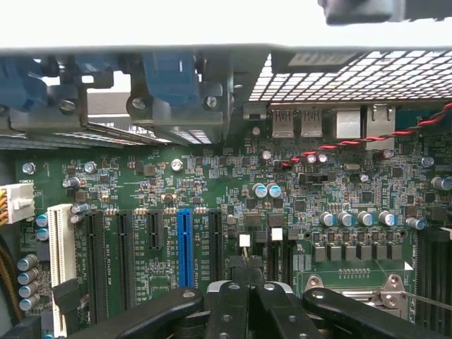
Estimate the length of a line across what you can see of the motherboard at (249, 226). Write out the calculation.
True span ~ 29.2 cm
Opposite edges: (21, 245), (445, 210)
Apparent span = sqrt((445 - 21)**2 + (245 - 210)**2) = 425 px
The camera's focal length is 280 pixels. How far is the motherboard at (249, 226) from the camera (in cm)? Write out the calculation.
Distance from the camera = focal length * true span / apparent span = 280 * 29.2 / 425 = 19.2 cm
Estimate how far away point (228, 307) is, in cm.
8.7
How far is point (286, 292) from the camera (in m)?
0.101
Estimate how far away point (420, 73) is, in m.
0.105
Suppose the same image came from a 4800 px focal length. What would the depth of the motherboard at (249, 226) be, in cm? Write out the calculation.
Distance from the camera = focal length * true span / apparent span = 4800 * 29.2 / 425 = 329.8 cm
